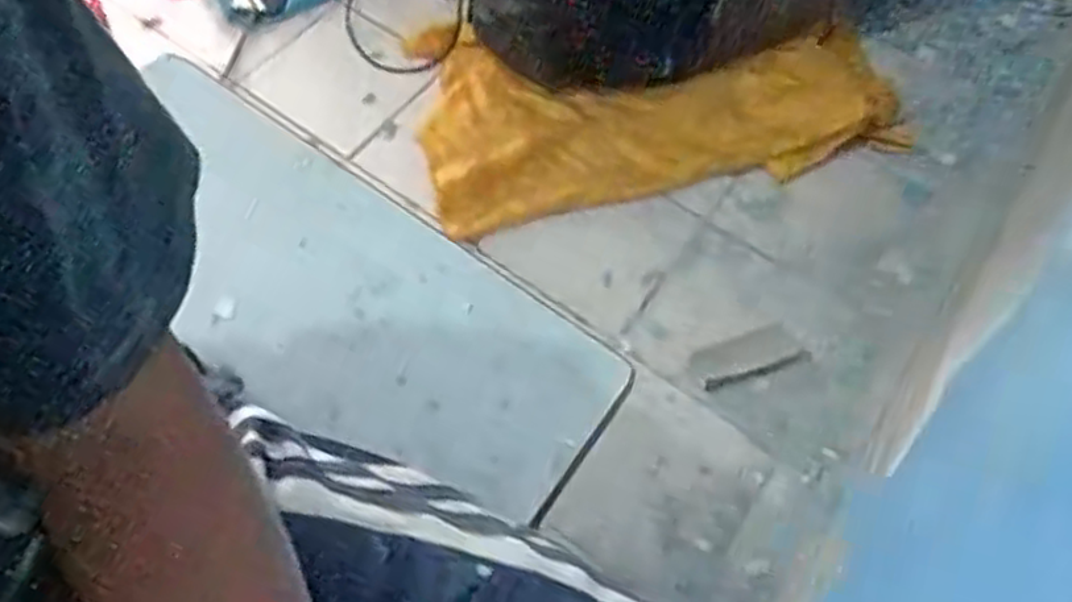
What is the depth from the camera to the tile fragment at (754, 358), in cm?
91.3
